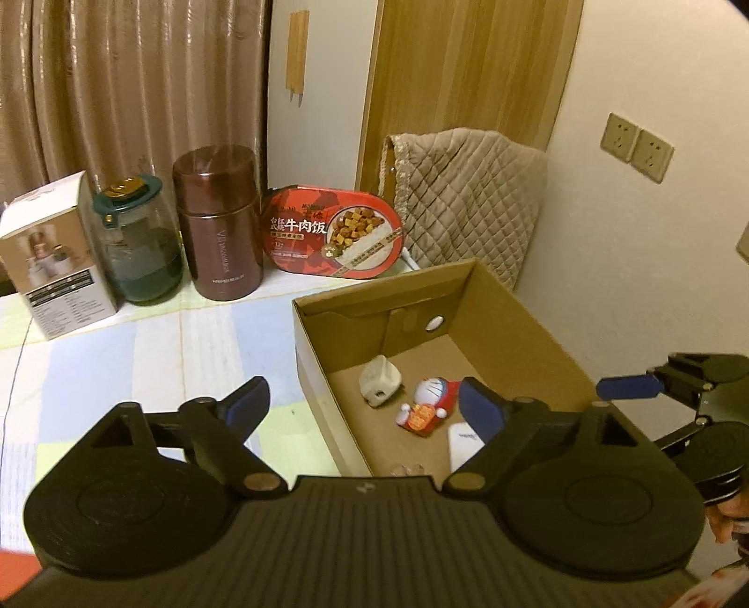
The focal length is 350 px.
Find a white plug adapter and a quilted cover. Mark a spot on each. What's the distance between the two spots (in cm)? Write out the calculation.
White plug adapter: pixel (379, 380), depth ~ 34.9 cm
Quilted cover: pixel (468, 206), depth ~ 63.9 cm
Gap across the image ~ 32.0 cm
Depth gap = 63.9 - 34.9 = 29.0 cm
Distance = sqrt(gap across the image**2 + depth gap**2) = sqrt(32.0**2 + 29.0**2) = 43.2 cm
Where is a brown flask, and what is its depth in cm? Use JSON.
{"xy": [218, 234], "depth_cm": 40.0}
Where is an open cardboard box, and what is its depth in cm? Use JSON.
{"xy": [515, 304], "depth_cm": 33.6}
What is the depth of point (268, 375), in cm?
38.8
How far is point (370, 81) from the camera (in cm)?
47.3
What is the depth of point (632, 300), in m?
0.616
